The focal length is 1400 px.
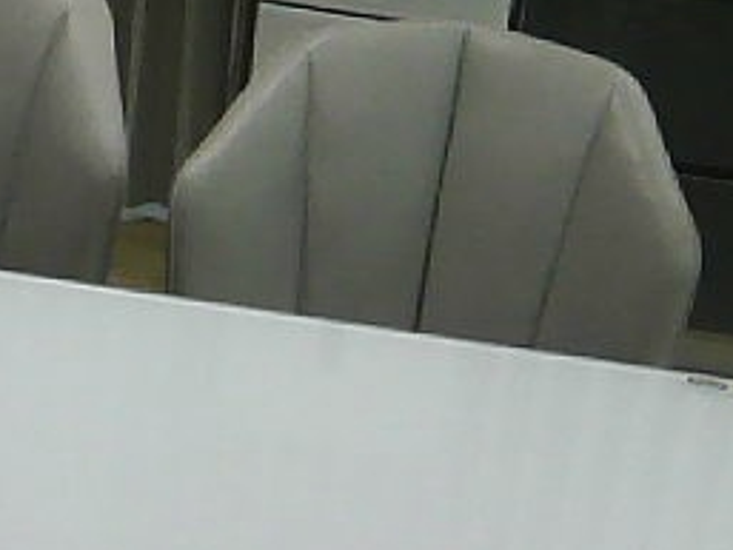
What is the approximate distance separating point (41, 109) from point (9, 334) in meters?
0.57

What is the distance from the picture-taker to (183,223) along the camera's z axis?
1.25 meters

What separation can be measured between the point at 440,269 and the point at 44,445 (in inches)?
28.55

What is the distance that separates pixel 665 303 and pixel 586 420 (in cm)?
43.7

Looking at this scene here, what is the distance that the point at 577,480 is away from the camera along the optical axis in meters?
0.72

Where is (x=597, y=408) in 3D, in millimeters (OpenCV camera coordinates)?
(134, 78, 826)

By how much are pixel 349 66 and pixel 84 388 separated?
664mm

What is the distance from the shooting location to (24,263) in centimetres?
133.7

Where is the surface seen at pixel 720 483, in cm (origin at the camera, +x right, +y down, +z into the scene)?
(18.2, 10.8, 73.9)

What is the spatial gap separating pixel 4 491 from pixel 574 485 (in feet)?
0.93

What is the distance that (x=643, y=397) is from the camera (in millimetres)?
856

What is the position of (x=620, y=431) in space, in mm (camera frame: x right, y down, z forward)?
(141, 88, 794)

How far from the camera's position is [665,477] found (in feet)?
2.42

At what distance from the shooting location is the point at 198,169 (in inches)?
49.35

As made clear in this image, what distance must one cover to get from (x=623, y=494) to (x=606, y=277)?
0.57 metres

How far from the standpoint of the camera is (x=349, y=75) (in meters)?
1.34

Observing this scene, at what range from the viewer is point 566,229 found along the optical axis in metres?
1.30

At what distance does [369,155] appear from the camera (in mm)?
1337
